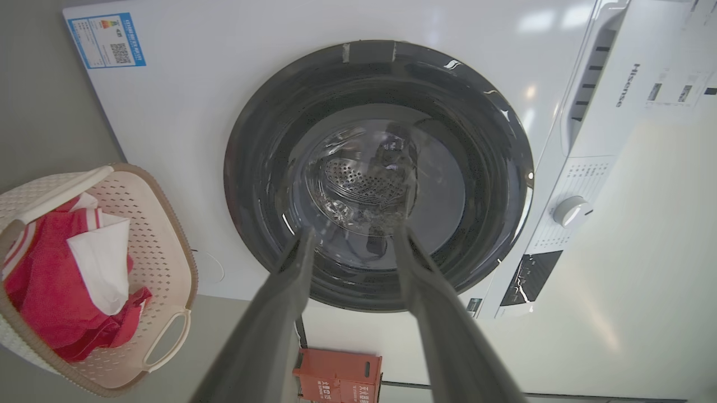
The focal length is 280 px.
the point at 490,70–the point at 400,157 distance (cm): 17.0
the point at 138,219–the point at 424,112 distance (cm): 46.7
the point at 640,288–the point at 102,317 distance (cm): 98.0
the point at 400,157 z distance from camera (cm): 43.4
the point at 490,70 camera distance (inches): 12.6
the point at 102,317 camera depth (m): 0.350
